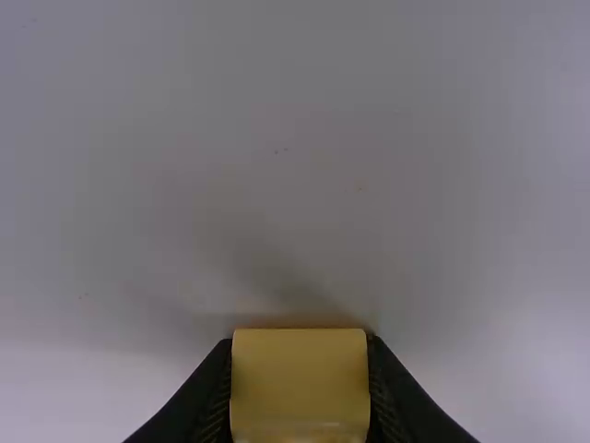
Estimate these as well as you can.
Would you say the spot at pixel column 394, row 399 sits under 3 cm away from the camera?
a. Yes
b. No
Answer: b
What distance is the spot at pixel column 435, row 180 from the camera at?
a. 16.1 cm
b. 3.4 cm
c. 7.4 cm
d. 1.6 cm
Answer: c
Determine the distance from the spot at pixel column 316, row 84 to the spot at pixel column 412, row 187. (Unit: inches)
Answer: 1.1 in
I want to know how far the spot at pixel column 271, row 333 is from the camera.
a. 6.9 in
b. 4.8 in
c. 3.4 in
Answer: c
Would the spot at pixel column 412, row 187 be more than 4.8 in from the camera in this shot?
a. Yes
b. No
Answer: b
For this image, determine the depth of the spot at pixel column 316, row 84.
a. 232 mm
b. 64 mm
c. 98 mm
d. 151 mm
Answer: b
